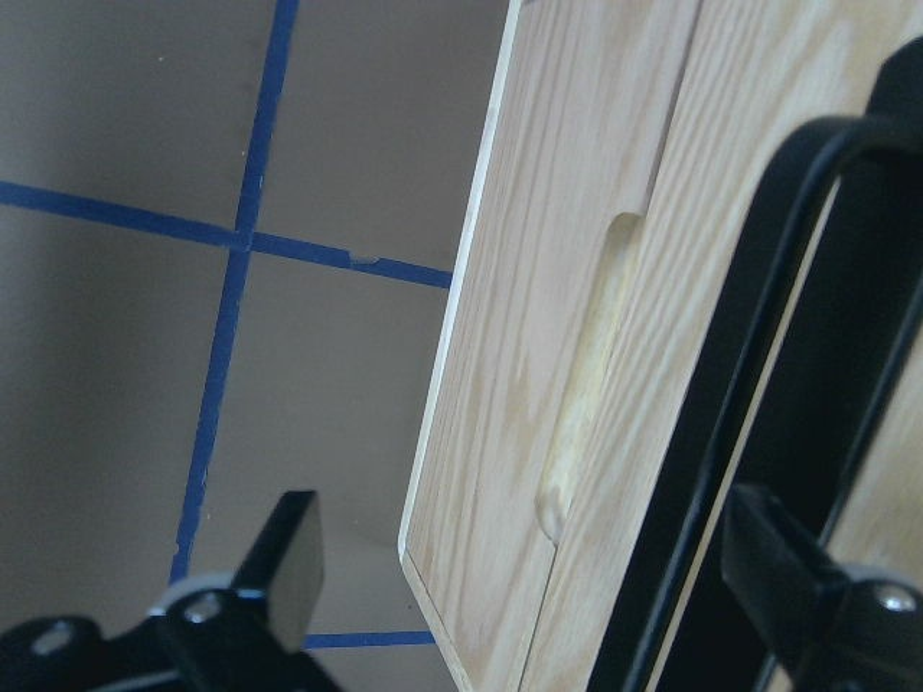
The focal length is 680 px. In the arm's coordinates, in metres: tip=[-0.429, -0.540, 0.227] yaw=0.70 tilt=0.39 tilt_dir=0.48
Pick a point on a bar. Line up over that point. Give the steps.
Bar: pixel (731, 374)
Going straight down, the gripper lands at: (344, 305)
Error right in the picture ~ 0.027 m
Error up in the picture ~ 0.040 m (measured in the arm's xy plane; from this camera angle, the point appears below the landing spot)
Picture right, in the arm's axes = (cos(yaw), sin(yaw)) = (cos(0.70), sin(0.70)) = (0.765, 0.644)
Picture up, in the arm's axes = (-sin(yaw), cos(yaw)) = (-0.644, 0.765)
Move = error right * picture right + error up * picture up = 0.027 * (0.765, 0.644) + 0.040 * (-0.644, 0.765) = (-0.005, 0.048) m
Goal = tip + move = (-0.429, -0.540) + (-0.005, 0.048) = (-0.434, -0.492) m
Length of the move = sqrt((-0.005)**2 + 0.048**2) = 0.048 m
Lined up before moving (within 0.02 m)? 0.048 >= 0.02, so no
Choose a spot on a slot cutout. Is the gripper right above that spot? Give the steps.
Slot cutout: pixel (586, 391)
Going straight down, the gripper lands at: (344, 305)
Error right in the picture ~ 0.059 m
Error up in the picture ~ -0.005 m
Picture right, in the arm's axes = (cos(yaw), sin(yaw)) = (cos(0.70), sin(0.70)) = (0.765, 0.644)
Picture up, in the arm's axes = (-sin(yaw), cos(yaw)) = (-0.644, 0.765)
Move = error right * picture right + error up * picture up = 0.059 * (0.765, 0.644) + (-0.005) * (-0.644, 0.765) = (0.048, 0.034) m
Goal = tip + move = (-0.429, -0.540) + (0.048, 0.034) = (-0.381, -0.506) m
Length of the move = sqrt(0.048**2 + 0.034**2) = 0.059 m
Lined up (within 0.02 m)? 0.059 >= 0.02, so no
